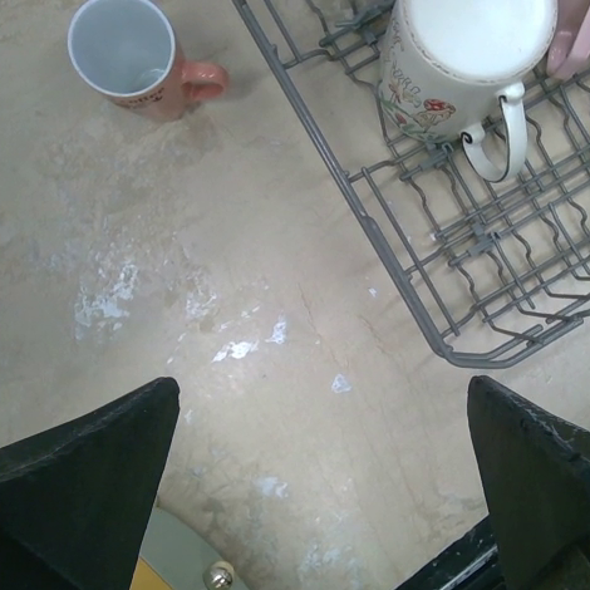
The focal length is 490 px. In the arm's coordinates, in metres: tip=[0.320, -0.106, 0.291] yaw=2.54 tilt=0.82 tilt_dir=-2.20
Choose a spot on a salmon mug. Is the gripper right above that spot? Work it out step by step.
Salmon mug: pixel (126, 53)
Going straight down, the gripper lands at: (324, 331)
Offset right in the image ≈ -0.152 m
Offset up in the image ≈ 0.215 m
Image right, in the arm's axes = (cos(yaw), sin(yaw)) = (cos(2.54), sin(2.54)) = (-0.824, 0.566)
Image up, in the arm's axes = (-sin(yaw), cos(yaw)) = (-0.566, -0.824)
Move = offset right * image right + offset up * image up = -0.152 * (-0.824, 0.566) + 0.215 * (-0.566, -0.824) = (0.004, -0.263) m
Target = tip + move = (0.320, -0.106) + (0.004, -0.263) = (0.324, -0.369) m
Length of the move = sqrt(0.004^2 + (-0.263)^2) = 0.263 m
Lined up (within 0.02 m)? 0.263 >= 0.02, so no
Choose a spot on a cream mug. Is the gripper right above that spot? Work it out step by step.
Cream mug: pixel (458, 57)
Going straight down, the gripper lands at: (324, 331)
Offset right in the image ≈ 0.083 m
Offset up in the image ≈ 0.178 m
Image right, in the arm's axes = (cos(yaw), sin(yaw)) = (cos(2.54), sin(2.54)) = (-0.824, 0.566)
Image up, in the arm's axes = (-sin(yaw), cos(yaw)) = (-0.566, -0.824)
Move = offset right * image right + offset up * image up = 0.083 * (-0.824, 0.566) + 0.178 * (-0.566, -0.824) = (-0.169, -0.100) m
Target = tip + move = (0.320, -0.106) + (-0.169, -0.100) = (0.151, -0.206) m
Length of the move = sqrt((-0.169)^2 + (-0.100)^2) = 0.196 m
Lined up (within 0.02 m)? 0.196 >= 0.02, so no
